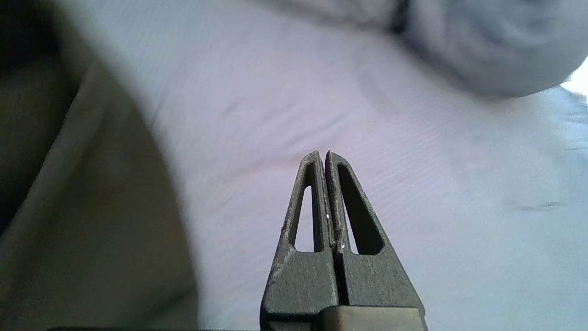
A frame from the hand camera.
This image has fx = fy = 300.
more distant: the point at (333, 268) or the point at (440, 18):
the point at (440, 18)
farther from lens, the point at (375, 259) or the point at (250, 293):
the point at (250, 293)
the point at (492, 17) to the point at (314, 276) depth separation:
36 centimetres
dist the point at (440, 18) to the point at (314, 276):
52 centimetres
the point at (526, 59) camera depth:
46 centimetres
